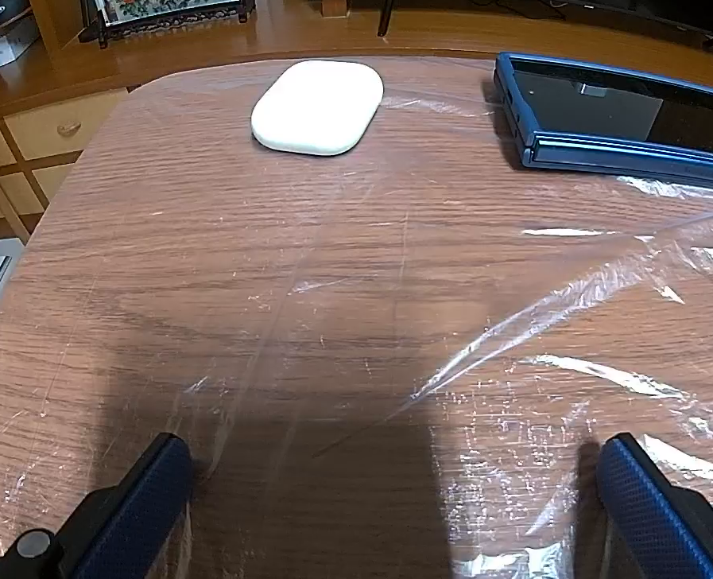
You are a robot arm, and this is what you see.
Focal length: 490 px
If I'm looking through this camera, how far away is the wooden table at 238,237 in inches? It's about 6.1 inches away.
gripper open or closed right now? Open, fingers wide apart
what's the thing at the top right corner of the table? It's a blue-framed, box-like object with a dark glossy top.
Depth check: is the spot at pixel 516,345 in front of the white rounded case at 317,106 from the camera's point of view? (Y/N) Y.
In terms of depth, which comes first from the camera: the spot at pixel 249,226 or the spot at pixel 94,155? That would be the spot at pixel 249,226.
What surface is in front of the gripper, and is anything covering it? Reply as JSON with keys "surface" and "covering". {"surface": "wood-grain tabletop", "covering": "clear plastic sheet"}
